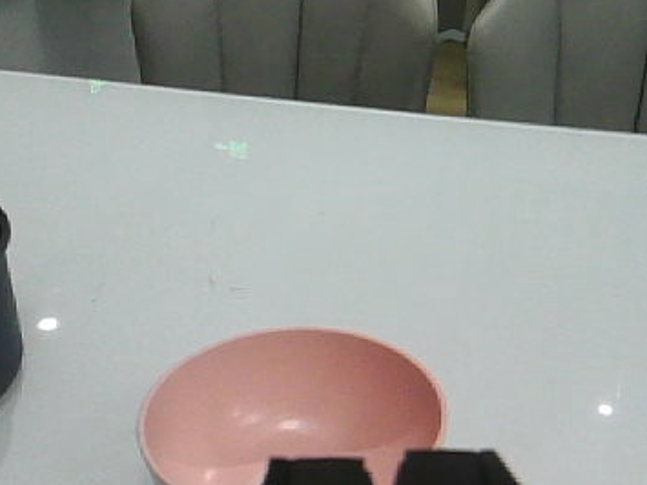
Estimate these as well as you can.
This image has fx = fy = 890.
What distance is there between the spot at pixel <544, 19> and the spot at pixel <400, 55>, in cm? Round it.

20 cm

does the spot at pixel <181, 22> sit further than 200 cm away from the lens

No

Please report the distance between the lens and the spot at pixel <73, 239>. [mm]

679 mm

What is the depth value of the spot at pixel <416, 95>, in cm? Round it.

124 cm

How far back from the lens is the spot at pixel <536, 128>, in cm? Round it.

87 cm

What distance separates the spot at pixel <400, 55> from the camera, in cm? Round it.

124 cm

